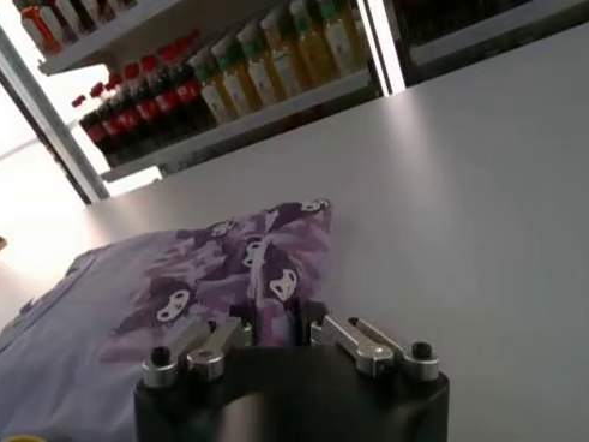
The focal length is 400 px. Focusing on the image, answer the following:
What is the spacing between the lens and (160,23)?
1300 mm

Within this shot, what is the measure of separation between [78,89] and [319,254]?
182.5 cm

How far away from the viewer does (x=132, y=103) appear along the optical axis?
3.745 ft

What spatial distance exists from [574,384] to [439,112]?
0.970 feet

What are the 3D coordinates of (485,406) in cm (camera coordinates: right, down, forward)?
(7.4, 7.2, 15.8)

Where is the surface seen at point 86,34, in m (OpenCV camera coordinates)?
(-0.586, -0.526, 1.083)

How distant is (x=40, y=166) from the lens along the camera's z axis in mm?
2129

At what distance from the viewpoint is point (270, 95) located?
105.0cm

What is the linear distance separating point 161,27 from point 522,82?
4.110ft

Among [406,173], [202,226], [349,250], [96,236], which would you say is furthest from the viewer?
[96,236]

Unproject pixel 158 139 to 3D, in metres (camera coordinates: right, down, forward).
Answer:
(-0.414, -0.246, 1.189)

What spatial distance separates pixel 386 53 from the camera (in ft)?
2.749

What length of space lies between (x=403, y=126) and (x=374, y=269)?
20.8cm

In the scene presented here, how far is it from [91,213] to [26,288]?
179mm

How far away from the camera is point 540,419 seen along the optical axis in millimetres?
147

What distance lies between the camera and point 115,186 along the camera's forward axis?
2.060m

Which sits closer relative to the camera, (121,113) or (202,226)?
(202,226)

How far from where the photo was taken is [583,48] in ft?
1.249

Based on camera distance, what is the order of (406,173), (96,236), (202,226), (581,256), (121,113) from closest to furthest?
(581,256) → (406,173) → (202,226) → (96,236) → (121,113)

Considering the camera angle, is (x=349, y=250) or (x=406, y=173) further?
(x=406, y=173)

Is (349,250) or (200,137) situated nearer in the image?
(349,250)

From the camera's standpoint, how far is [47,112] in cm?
189.9

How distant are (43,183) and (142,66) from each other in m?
1.430
